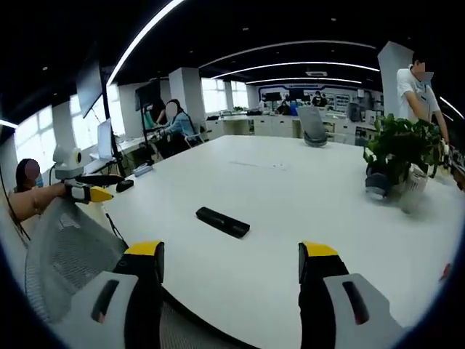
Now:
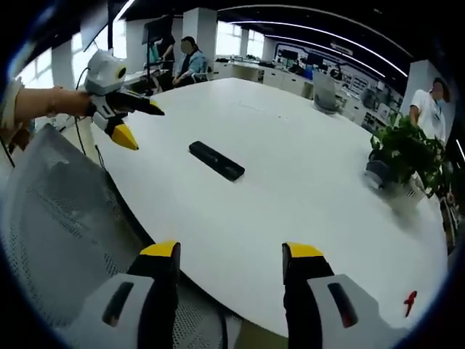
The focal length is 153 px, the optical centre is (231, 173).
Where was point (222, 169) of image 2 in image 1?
[229, 229]
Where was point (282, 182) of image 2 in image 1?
[287, 228]
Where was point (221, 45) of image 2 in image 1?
[208, 102]
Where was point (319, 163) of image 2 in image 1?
[319, 199]
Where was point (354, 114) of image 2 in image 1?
[344, 134]
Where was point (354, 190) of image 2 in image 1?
[359, 211]
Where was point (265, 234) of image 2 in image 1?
[278, 278]
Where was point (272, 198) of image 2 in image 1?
[279, 245]
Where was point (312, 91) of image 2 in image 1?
[300, 127]
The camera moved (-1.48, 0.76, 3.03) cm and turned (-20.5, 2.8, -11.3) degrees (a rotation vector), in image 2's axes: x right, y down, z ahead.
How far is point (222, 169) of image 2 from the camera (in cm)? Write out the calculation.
Match in image 1: (229, 229)
Lens distortion: small
With the camera's turn undone = (229, 229) rotated by (20.5, -2.8, 11.3) degrees = (217, 170)
Parallax in x = 217 - 222 = -5 px, too small to triangulate
Depth ≈ 31.6 cm
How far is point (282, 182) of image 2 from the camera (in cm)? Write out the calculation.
Match in image 1: (287, 228)
Lens distortion: too large to triangulate
Depth ≈ 31.5 cm
